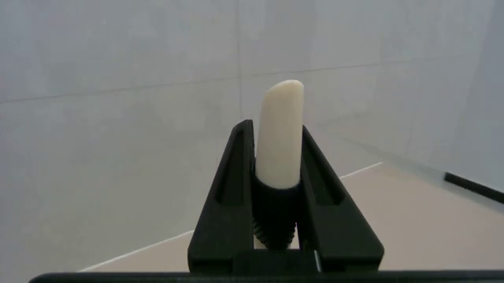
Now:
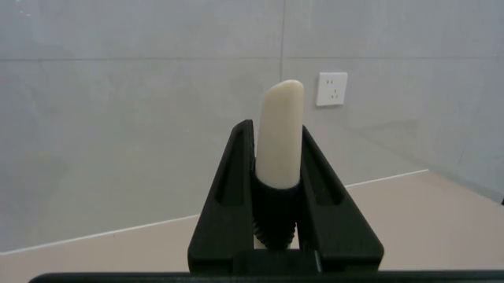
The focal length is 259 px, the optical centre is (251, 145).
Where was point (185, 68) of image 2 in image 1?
[144, 96]
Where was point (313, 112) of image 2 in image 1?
hidden
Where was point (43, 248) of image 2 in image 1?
out of view
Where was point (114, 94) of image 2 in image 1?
[71, 131]
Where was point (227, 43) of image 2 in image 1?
[185, 66]
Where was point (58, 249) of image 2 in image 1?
out of view
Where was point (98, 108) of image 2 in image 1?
[54, 148]
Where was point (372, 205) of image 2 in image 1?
hidden
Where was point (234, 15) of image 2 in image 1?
[188, 39]
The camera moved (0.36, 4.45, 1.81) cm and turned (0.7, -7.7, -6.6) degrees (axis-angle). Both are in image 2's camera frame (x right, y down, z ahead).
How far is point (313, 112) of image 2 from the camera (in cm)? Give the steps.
In image 1: hidden, so can't triangulate
Depth by eye ≈ 68.7 cm
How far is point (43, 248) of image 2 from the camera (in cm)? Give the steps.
In image 1: out of view, so can't triangulate
Depth by eye ≈ 53.8 cm
